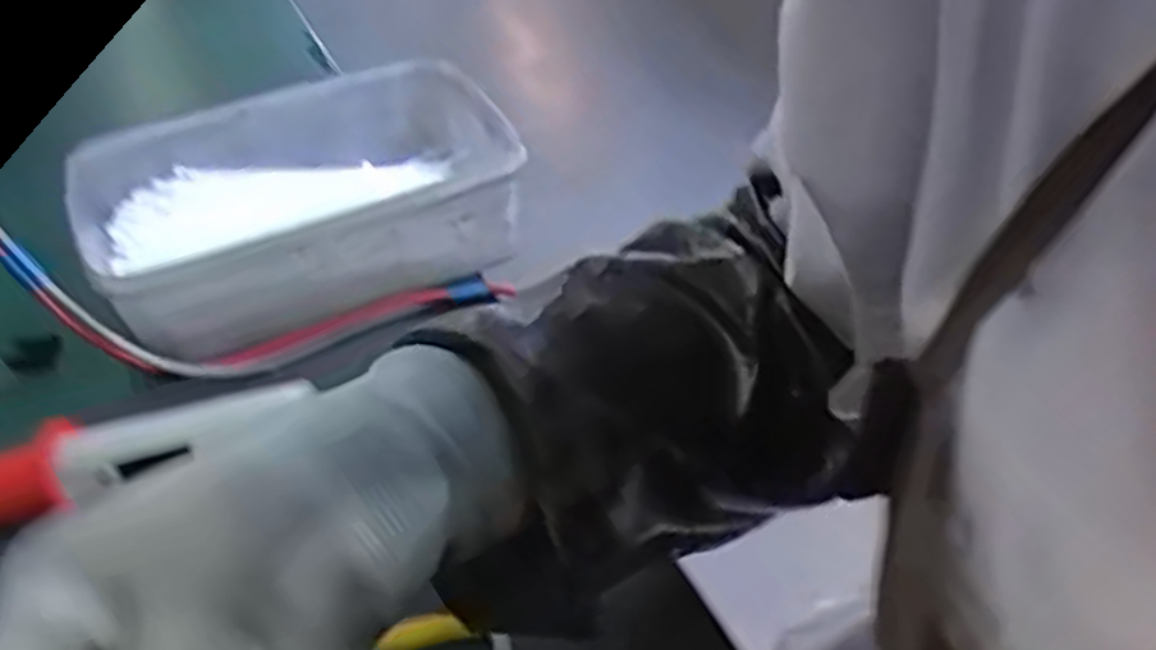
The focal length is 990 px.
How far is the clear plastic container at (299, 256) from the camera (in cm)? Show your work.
Edge pixels: (82, 265), (527, 152)
True size ≈ 25.9 cm
Size in pixels = sqrt((527 - 82)^2 + (265 - 152)^2) = 459 px
Distance from the camera = focal length * true size / size in pixels = 990 * 25.9 / 459 = 55.9 cm
